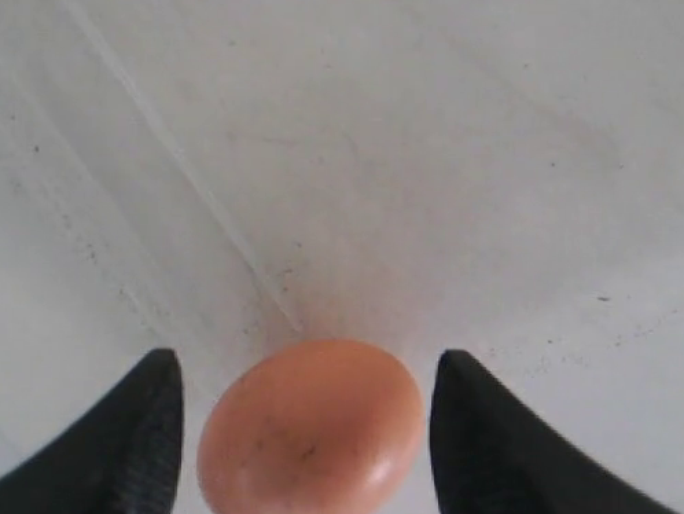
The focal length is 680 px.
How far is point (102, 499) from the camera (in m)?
0.08
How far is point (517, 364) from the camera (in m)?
0.17
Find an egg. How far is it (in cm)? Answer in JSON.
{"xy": [312, 439], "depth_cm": 14.0}
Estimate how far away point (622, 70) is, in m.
0.14
